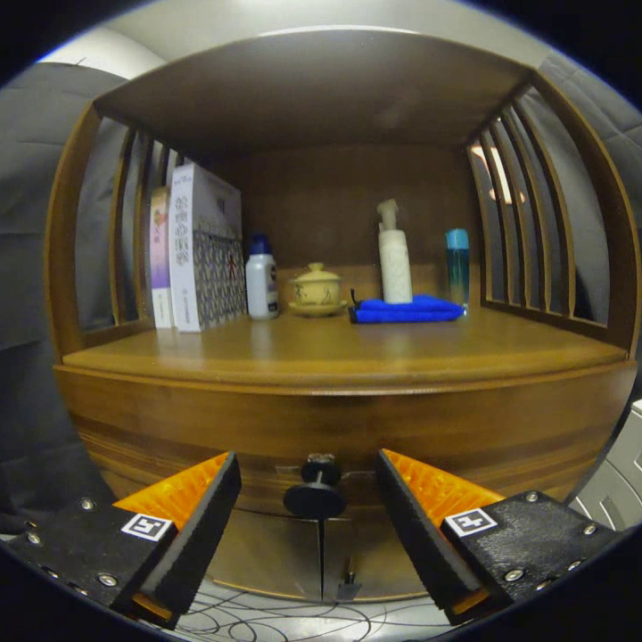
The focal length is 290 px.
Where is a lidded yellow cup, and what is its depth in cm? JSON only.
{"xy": [316, 289], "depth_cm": 38.3}
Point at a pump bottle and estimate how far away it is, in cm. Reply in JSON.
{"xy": [393, 254], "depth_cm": 39.9}
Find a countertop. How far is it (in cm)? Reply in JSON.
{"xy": [349, 352], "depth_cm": 22.6}
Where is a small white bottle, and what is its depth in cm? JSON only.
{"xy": [261, 278], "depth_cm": 38.5}
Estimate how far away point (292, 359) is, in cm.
21.5
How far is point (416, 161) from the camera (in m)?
0.425
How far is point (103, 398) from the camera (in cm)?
20.9
